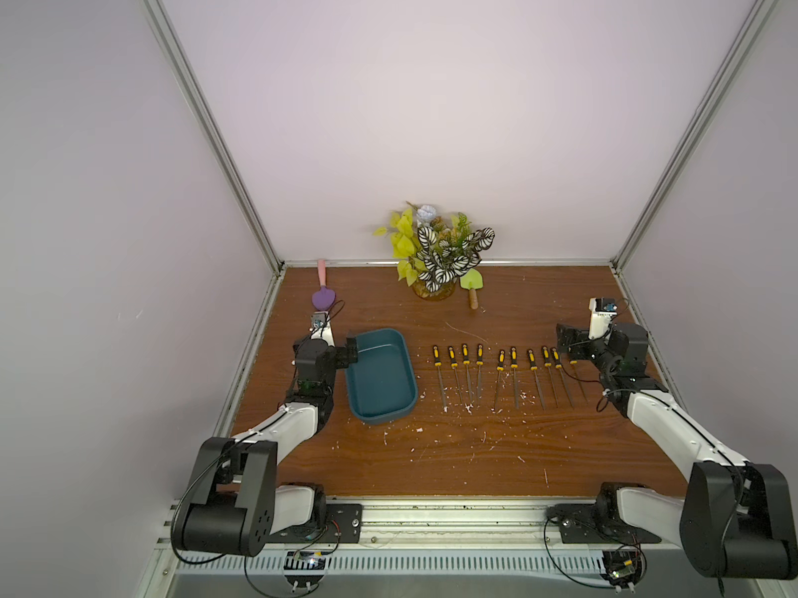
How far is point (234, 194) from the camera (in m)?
1.021
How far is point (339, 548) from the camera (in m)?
0.729
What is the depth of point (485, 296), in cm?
114.7
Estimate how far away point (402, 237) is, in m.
0.978
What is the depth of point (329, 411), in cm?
70.4
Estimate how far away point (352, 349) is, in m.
0.842
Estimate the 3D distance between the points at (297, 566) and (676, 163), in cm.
131.1
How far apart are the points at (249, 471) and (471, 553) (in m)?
0.513
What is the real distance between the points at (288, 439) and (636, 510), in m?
0.578
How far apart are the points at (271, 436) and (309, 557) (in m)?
0.408
